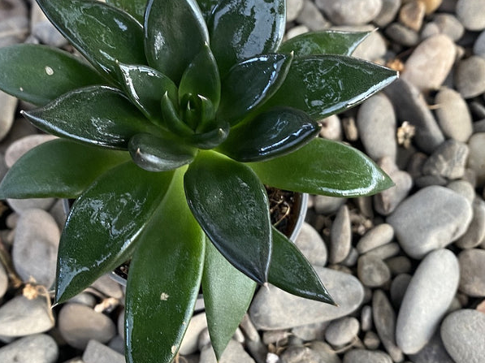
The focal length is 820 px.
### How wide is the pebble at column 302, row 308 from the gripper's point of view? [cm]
about 2.2cm

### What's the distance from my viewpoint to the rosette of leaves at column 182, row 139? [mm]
about 259mm

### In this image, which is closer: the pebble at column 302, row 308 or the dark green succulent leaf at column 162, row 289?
the dark green succulent leaf

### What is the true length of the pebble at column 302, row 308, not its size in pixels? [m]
about 0.045m

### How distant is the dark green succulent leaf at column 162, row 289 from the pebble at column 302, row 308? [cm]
about 9.1cm

